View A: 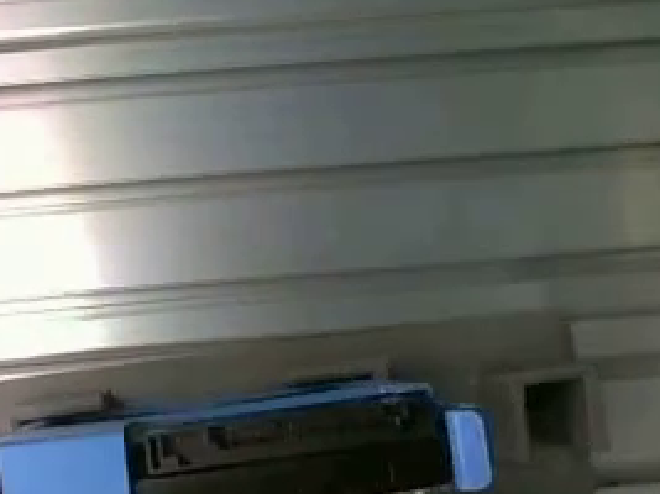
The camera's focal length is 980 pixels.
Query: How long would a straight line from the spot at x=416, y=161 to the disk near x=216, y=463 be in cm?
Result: As the crow flies, the spot at x=416, y=161 to the disk near x=216, y=463 is 19.8 centimetres.
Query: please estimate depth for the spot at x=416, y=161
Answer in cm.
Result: The photo places the spot at x=416, y=161 at a depth of 37.2 centimetres.
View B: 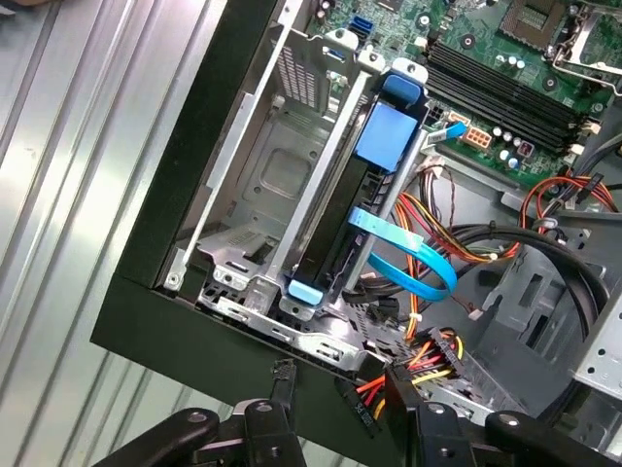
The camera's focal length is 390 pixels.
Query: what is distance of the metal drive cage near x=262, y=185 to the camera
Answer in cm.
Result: From where the picture was taken, the metal drive cage near x=262, y=185 is about 33.5 centimetres away.
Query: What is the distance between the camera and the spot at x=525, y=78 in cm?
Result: The distance from the camera to the spot at x=525, y=78 is 30.9 centimetres.
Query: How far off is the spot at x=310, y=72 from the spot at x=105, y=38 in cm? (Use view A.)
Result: As the crow flies, the spot at x=105, y=38 to the spot at x=310, y=72 is 7.6 centimetres.
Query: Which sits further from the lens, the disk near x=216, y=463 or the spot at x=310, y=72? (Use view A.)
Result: Comparing how far the spot at x=310, y=72 and the disk near x=216, y=463 are from the camera, the farther is the spot at x=310, y=72.
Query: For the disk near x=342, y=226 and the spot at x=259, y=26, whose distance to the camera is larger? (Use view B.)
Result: Checking the disk near x=342, y=226 against the spot at x=259, y=26, the farther from the camera turns out to be the disk near x=342, y=226.
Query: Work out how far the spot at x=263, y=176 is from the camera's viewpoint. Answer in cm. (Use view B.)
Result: In camera coordinates, the spot at x=263, y=176 has a depth of 33.5 centimetres.
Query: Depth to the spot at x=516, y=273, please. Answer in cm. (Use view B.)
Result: The spot at x=516, y=273 sits 28.4 centimetres from the camera.
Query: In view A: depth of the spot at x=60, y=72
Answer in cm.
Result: The distance from the camera to the spot at x=60, y=72 is 35.4 centimetres.
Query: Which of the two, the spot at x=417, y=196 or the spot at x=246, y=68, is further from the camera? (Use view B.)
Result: Of the two, the spot at x=417, y=196 and the spot at x=246, y=68, the farther is the spot at x=417, y=196.
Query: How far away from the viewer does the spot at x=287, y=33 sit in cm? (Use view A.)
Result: In camera coordinates, the spot at x=287, y=33 has a depth of 37.0 centimetres.
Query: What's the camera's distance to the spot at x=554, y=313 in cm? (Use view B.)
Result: The camera is separated from the spot at x=554, y=313 by 33.1 centimetres.
